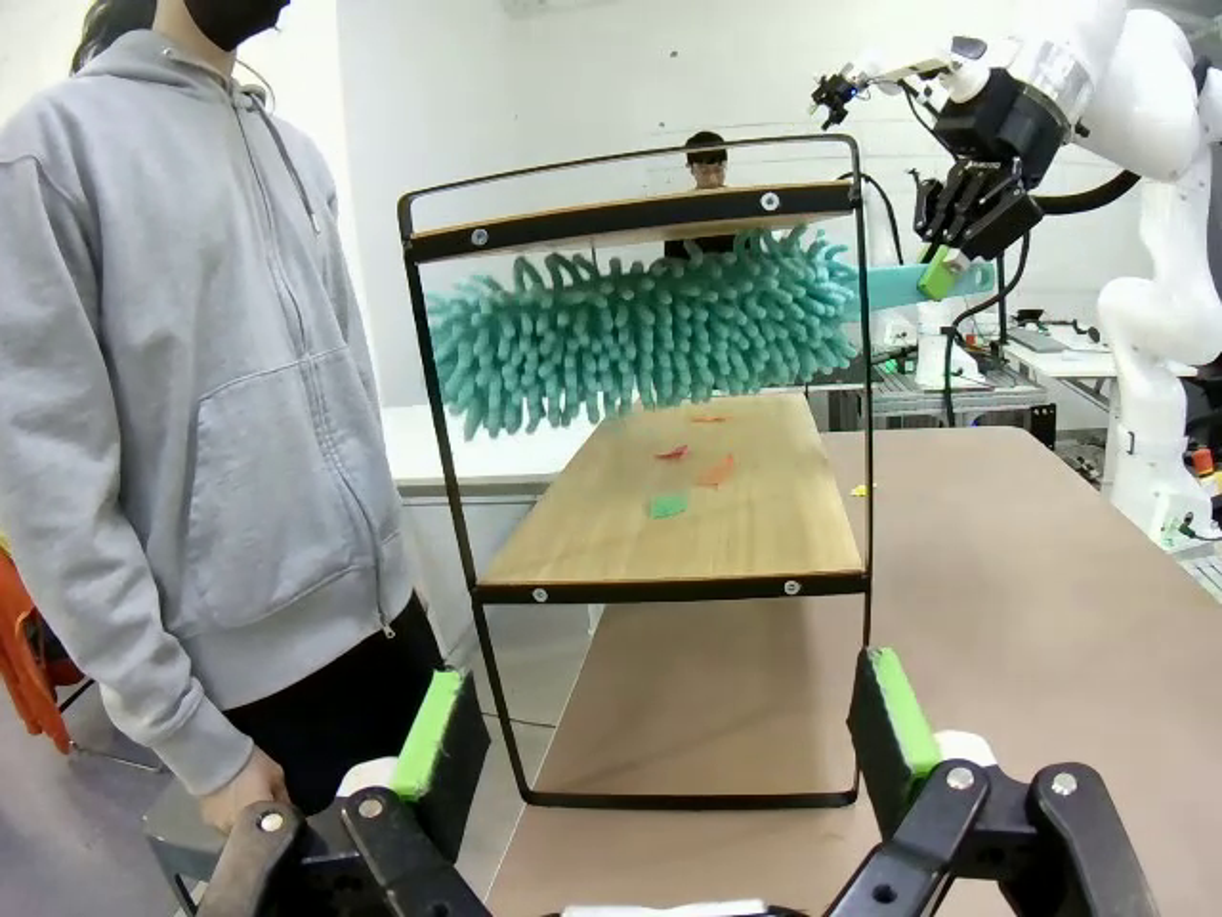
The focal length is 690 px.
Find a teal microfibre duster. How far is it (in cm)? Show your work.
Pixel: (642, 335)
Edge pixels: (637, 263), (655, 405)
Size in the image = √((655 - 637)² + (405 - 263)²) = 143 px
Real size ≈ 8.3 cm
Distance = focal length × real size / size in the image = 690 × 8.3 / 143 = 40.0 cm
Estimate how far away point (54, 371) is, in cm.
32.6
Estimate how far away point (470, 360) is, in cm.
37.1
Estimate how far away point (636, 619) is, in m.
0.611
